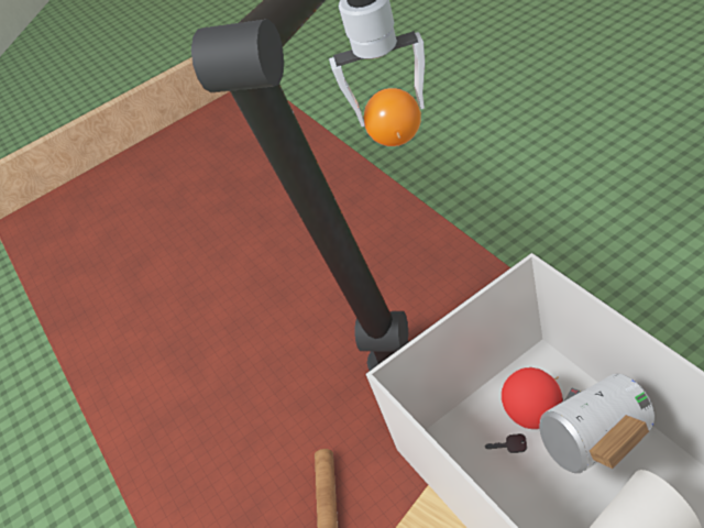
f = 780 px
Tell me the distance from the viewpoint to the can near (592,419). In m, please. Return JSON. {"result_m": 0.821}
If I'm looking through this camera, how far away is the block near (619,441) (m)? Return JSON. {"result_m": 0.797}
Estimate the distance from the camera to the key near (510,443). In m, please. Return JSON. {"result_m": 0.972}
